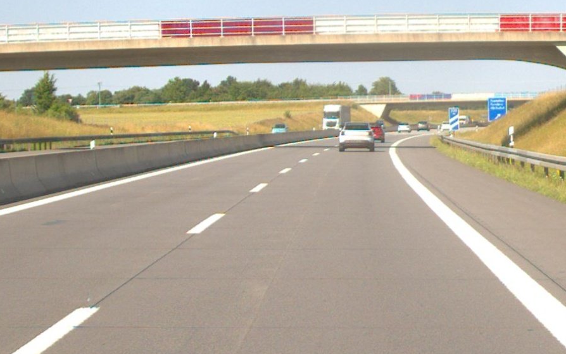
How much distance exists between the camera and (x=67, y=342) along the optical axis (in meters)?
14.9

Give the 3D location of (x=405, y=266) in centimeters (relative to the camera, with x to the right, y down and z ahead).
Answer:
(125, 91, 2213)

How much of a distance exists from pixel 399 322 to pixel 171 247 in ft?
31.0

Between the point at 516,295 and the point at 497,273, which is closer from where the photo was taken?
the point at 516,295

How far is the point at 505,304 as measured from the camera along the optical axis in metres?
17.6

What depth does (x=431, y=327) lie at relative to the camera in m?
15.8

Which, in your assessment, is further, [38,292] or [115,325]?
[38,292]

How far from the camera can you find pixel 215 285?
1959cm

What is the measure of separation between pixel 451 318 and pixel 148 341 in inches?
110

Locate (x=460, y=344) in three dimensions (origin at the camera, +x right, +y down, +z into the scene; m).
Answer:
(1.19, 1.12, 14.56)

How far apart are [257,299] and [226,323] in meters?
2.16

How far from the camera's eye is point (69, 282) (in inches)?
774

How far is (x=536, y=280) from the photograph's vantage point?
802 inches

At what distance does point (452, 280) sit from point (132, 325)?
16.1 ft

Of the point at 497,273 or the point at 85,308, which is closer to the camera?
the point at 85,308

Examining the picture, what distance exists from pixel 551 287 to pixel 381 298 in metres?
1.94

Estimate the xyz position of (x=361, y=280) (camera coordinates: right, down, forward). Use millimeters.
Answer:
(730, 949, 20065)

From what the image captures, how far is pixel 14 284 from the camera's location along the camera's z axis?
19.6m

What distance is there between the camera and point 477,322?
1618 centimetres

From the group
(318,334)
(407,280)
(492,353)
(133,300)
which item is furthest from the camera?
(407,280)

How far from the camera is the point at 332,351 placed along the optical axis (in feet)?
46.6

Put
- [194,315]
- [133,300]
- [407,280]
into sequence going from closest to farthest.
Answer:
1. [194,315]
2. [133,300]
3. [407,280]

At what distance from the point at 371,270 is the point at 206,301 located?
379cm
